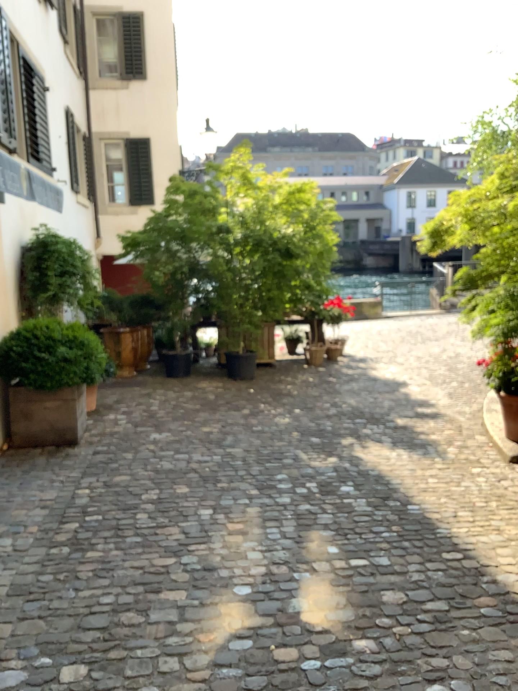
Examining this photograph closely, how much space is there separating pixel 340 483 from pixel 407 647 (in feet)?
6.26

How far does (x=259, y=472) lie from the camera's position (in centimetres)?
447

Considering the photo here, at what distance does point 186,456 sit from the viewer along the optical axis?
16.0 ft

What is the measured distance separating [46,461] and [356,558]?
2764 millimetres

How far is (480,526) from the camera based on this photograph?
3.49 metres

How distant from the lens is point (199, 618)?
2.54 meters

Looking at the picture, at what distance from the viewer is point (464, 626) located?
2477 mm

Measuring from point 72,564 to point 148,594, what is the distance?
529 millimetres

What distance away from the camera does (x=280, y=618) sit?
8.31ft

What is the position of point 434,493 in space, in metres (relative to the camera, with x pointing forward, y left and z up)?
(4.01, -1.20, -1.04)

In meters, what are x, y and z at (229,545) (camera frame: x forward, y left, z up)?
(3.24, 0.17, -1.12)

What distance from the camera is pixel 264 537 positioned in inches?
131

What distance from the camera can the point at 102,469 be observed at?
450cm

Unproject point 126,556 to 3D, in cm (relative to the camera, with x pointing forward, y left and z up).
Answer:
(310, 71, -113)

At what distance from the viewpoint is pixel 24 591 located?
278 centimetres
